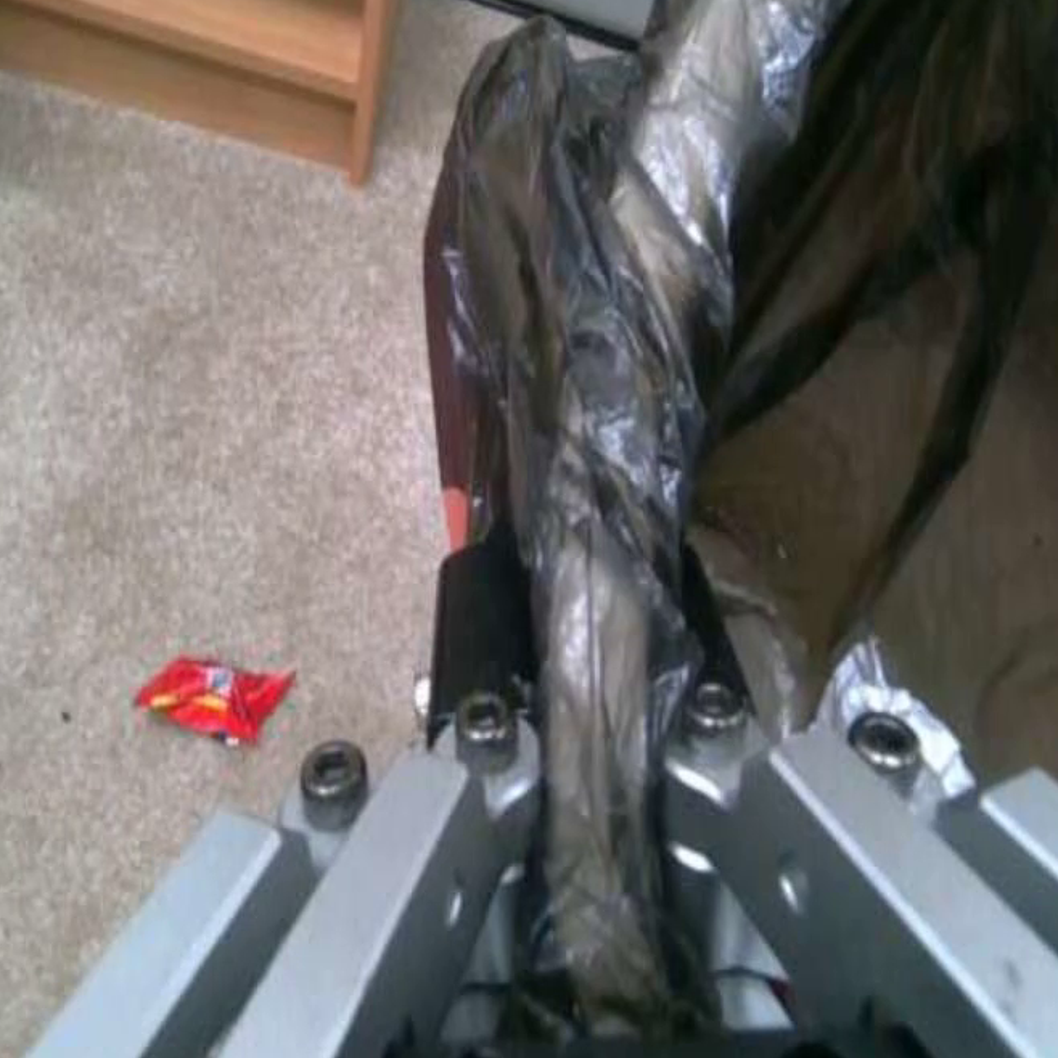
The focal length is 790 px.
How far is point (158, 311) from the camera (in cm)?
57.1
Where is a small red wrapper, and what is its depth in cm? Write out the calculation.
Pixel: (214, 697)
Endpoints: (140, 689), (273, 710)
Span in the image = sqrt((273 - 140)**2 + (710 - 689)**2) = 135 px
Real span ~ 7.1 cm
Depth = focal length * real span / span in the image = 790 * 7.1 / 135 = 41.5 cm
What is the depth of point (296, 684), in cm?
45.8
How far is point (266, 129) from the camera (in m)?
0.680
